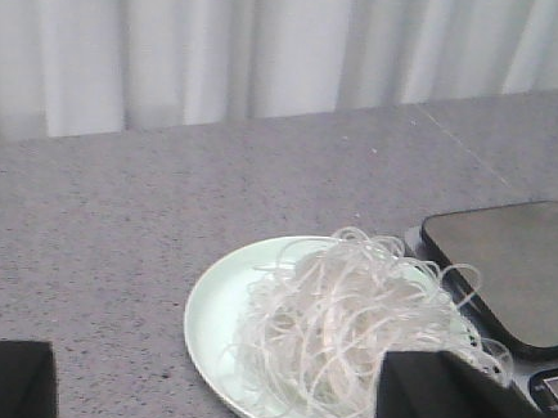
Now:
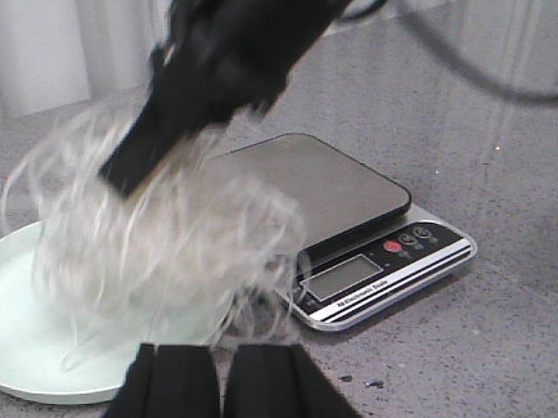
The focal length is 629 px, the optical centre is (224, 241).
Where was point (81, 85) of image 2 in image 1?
[328, 96]
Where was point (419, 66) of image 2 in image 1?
out of view
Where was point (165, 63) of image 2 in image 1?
moved
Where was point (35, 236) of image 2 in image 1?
[270, 252]
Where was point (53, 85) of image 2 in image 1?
[302, 92]
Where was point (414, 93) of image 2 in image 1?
out of view
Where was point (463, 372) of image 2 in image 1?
out of view
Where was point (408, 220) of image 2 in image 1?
out of view
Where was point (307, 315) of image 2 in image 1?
out of view
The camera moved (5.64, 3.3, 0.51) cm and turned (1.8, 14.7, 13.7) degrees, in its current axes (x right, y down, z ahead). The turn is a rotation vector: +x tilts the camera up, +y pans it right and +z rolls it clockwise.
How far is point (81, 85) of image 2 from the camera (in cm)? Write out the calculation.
Same point in image 1: (328, 96)
Lens distortion: small
Corrected for the turn = (328, 96) rotated by (-1.8, -14.7, -13.7) degrees = (132, 116)
Disparity in x = 132 - 81 = 51 px
Pixels from centre = 132 - 224 = -92 px
Depth = (focal length * move right - pixels from centre * move ahead) / disparity = (629 * 5.64 - (-92) * 0.51) / 51 = (3547.56 - (-46.92)) / 51 = 3594.48 / 51 = 70.5 cm
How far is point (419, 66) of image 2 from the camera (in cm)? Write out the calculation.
Same point in image 1: out of view, so can't triangulate
Depth ~ 77.1 cm
